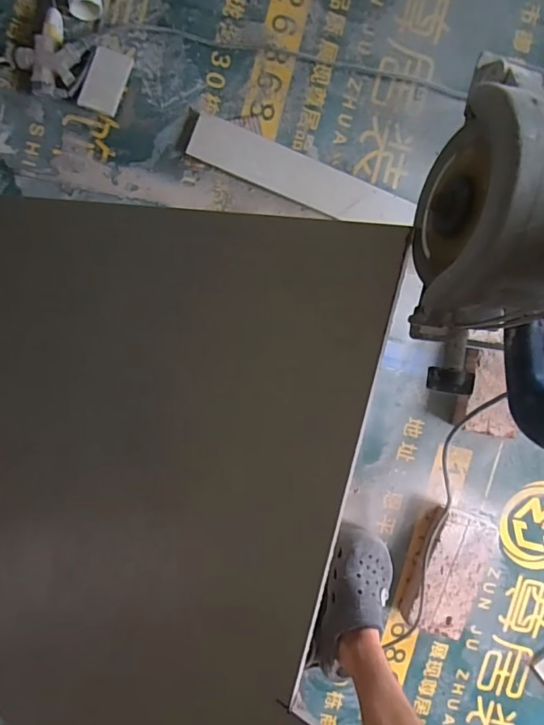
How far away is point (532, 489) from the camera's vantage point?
2.901 feet

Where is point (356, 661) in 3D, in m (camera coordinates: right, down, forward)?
(0.137, 0.486, 0.764)

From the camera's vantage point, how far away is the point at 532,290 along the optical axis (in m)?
0.253

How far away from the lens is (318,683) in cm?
88.2

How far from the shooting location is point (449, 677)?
902 mm

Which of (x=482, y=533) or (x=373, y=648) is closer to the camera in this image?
(x=373, y=648)

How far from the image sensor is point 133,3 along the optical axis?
774 millimetres

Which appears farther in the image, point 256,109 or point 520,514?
point 520,514

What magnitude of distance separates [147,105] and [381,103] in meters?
0.398

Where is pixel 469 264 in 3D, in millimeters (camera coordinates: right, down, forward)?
(102, -51, 244)

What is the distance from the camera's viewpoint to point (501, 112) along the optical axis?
0.755 ft

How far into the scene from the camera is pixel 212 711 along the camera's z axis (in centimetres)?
41.5

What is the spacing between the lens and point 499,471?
0.878 metres

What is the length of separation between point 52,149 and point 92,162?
6.8cm

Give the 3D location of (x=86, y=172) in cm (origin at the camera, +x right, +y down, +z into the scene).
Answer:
(-31.4, -32.1, 79.4)

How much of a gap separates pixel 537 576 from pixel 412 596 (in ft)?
0.837

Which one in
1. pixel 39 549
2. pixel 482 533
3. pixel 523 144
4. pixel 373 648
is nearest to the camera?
pixel 523 144

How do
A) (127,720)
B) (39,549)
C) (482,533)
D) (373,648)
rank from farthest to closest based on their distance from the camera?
(482,533) > (373,648) > (39,549) > (127,720)

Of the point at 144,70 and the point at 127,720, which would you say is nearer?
the point at 127,720

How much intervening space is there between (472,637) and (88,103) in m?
1.175

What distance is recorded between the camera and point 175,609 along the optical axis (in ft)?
1.445

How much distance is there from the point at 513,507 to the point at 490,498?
0.051 meters

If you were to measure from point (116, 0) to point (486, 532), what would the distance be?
3.618ft
